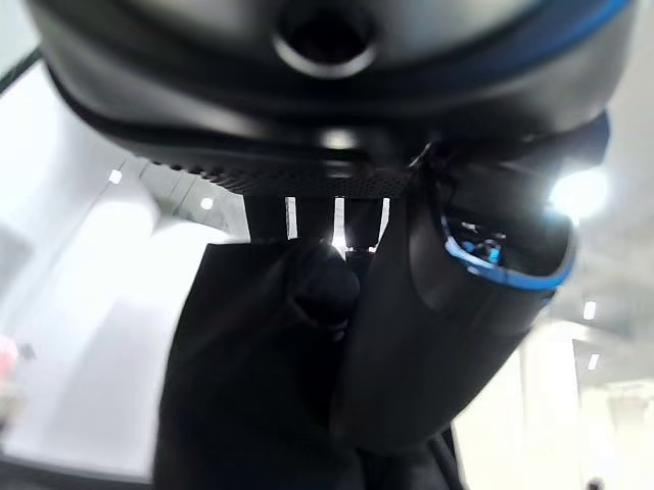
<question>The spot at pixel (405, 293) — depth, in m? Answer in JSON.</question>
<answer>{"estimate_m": 0.068}</answer>
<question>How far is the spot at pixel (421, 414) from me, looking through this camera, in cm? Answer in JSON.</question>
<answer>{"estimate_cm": 8.2}</answer>
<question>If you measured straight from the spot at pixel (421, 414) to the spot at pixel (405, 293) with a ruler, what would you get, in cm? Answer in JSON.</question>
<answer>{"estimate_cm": 3.8}</answer>
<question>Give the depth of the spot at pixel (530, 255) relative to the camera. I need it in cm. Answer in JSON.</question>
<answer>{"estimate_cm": 6.2}</answer>
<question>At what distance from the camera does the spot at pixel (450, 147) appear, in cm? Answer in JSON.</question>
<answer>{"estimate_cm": 6.2}</answer>
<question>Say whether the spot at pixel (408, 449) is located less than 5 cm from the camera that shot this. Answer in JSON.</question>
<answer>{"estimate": false}</answer>
